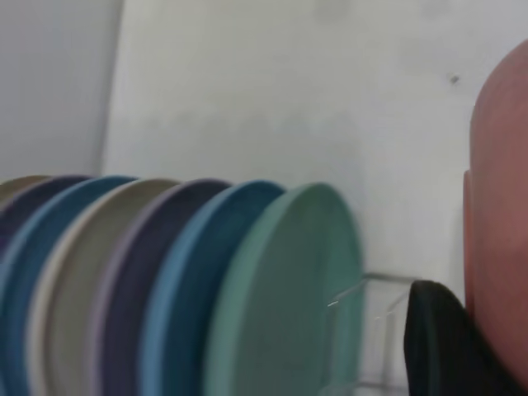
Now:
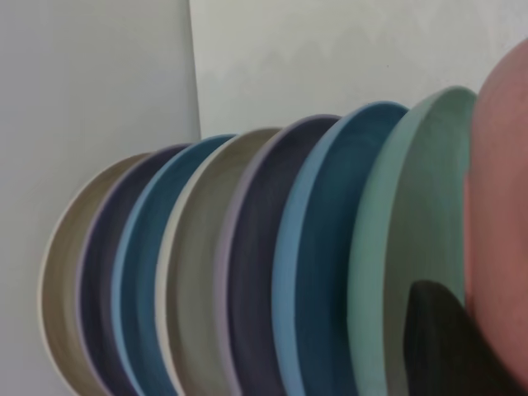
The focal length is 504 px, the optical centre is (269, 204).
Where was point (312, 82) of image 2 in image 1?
[218, 148]
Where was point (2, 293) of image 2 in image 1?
out of view
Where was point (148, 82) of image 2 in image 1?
[64, 108]
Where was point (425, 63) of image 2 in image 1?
[312, 157]
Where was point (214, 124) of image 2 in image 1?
[119, 163]
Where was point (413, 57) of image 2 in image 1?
[304, 149]
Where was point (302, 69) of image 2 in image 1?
[211, 134]
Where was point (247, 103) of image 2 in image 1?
[155, 151]
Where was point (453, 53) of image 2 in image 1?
[335, 154]
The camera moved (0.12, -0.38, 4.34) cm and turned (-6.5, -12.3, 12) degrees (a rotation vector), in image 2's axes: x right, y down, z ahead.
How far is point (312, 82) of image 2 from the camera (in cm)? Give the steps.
Same point in image 1: (218, 148)
Lens distortion: small
With the camera's turn undone = (218, 148) rotated by (6.5, 12.3, -12) degrees = (309, 90)
Shift in y = 90 − 82 = 8 px, too small to triangulate
Depth ≈ 42.9 cm
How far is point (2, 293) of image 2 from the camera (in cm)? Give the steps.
Same point in image 1: out of view, so can't triangulate
Depth ≈ 37.2 cm
